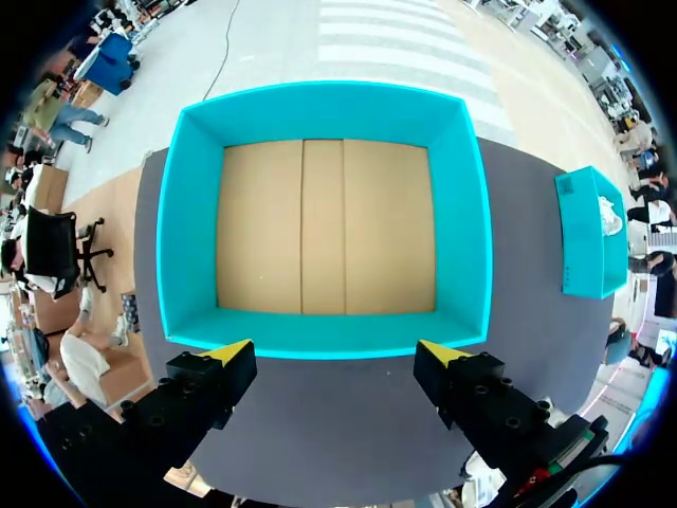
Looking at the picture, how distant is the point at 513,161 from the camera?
0.34m

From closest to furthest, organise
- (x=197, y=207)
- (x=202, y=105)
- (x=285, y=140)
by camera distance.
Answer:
(x=202, y=105) < (x=197, y=207) < (x=285, y=140)

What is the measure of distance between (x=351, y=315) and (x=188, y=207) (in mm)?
282

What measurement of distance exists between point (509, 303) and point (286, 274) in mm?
424

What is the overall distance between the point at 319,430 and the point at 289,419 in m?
0.06

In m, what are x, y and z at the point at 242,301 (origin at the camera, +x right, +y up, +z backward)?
(-0.149, -0.067, -0.332)

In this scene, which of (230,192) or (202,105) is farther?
(230,192)

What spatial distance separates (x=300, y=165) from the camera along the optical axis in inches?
13.00

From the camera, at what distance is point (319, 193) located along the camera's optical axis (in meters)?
0.33

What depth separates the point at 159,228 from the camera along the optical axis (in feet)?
0.64

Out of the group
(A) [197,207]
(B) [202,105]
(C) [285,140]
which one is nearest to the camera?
(B) [202,105]

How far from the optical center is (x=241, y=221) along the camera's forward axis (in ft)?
1.09

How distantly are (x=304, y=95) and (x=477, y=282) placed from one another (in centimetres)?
30.0

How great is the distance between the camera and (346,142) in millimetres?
329

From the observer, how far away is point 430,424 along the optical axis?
341mm

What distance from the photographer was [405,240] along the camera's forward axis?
0.33m

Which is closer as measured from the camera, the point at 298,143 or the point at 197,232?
the point at 197,232

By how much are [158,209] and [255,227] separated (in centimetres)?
23.6

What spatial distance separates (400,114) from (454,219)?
0.16 meters

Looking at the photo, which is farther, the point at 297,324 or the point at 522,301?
the point at 522,301

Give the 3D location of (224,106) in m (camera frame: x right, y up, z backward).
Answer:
(-0.143, 0.197, -0.212)

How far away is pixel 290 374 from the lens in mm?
338

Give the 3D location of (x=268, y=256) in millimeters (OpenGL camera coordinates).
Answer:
(-104, 4, -332)
